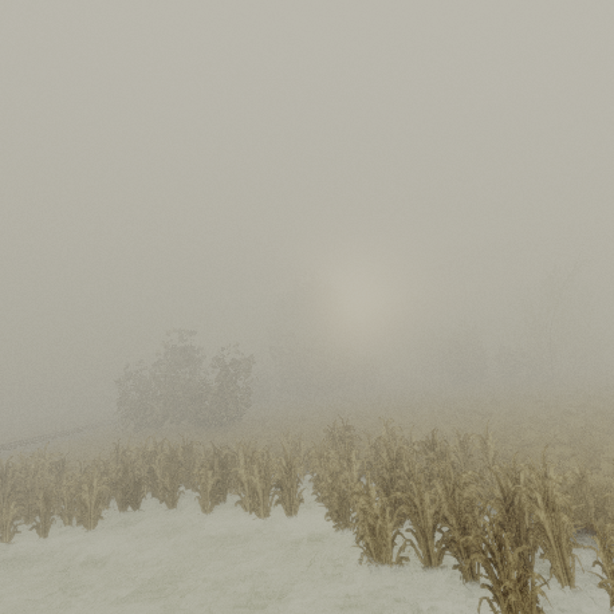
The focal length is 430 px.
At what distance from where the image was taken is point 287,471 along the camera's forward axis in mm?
12068

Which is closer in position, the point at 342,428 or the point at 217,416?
the point at 342,428

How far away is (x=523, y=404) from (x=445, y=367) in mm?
29217

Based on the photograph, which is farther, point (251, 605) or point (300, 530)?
point (300, 530)

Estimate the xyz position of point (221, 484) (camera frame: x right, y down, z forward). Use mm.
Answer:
(-2525, 5527, 14249)

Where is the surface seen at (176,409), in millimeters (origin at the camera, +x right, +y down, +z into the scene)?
(-9133, 7364, 32890)

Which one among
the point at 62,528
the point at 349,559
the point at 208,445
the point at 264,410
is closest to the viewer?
the point at 349,559

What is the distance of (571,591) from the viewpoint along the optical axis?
6584 millimetres

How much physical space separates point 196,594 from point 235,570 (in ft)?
3.26

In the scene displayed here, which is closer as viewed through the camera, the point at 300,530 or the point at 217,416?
the point at 300,530

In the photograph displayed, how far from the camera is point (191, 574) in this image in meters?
10.2

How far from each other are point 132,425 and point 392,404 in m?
21.6

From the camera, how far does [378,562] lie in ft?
27.8

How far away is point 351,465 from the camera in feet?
38.6

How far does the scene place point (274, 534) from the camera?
38.4 ft

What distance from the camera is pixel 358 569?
9.23m

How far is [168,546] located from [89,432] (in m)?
29.9

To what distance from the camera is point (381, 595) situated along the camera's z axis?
8.10m

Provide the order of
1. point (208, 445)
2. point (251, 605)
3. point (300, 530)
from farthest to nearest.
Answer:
1. point (208, 445)
2. point (300, 530)
3. point (251, 605)
